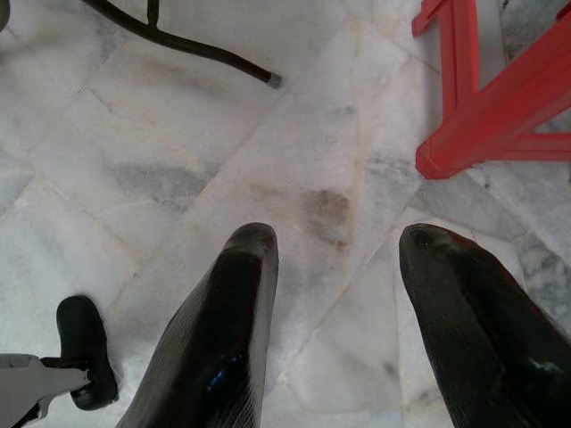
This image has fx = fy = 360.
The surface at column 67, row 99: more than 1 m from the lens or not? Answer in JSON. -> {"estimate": false}
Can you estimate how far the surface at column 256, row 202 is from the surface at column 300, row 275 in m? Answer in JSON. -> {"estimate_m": 0.158}
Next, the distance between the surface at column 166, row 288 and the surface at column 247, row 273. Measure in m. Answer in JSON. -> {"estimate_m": 0.633}
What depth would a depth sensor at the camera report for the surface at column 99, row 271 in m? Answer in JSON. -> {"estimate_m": 0.657}
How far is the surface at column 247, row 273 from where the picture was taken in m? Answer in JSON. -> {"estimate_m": 0.069}
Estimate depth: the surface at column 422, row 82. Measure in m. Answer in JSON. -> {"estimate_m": 0.713}
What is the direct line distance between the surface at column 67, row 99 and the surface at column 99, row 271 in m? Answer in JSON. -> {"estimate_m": 0.348}
